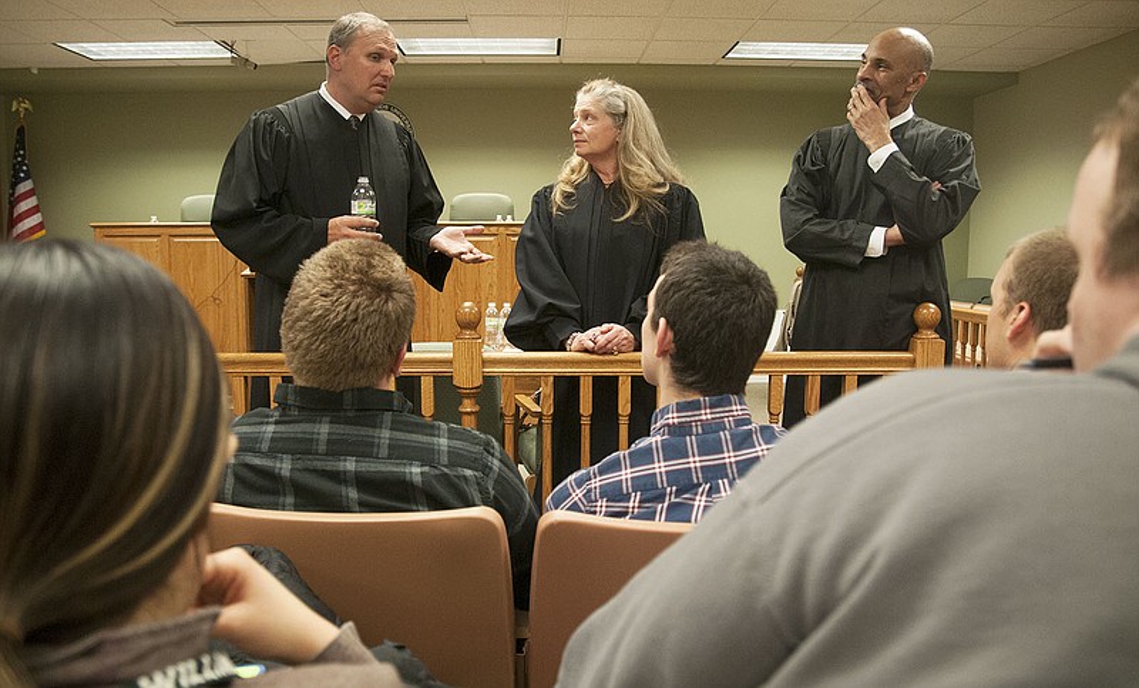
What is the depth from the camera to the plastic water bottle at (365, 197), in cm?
289.5
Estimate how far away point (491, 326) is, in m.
5.281
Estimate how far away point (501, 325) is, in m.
4.822
